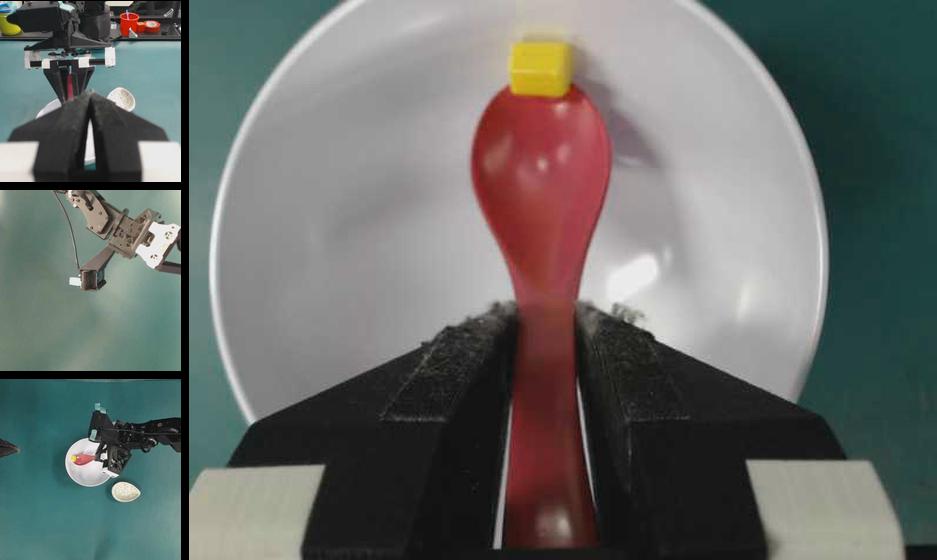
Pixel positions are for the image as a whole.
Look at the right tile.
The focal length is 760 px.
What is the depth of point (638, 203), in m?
0.22
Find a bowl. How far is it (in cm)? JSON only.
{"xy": [340, 233], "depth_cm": 21.4}
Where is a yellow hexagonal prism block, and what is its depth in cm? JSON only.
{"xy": [540, 68], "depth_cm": 18.8}
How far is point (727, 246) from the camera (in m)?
0.20
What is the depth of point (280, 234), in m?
0.20
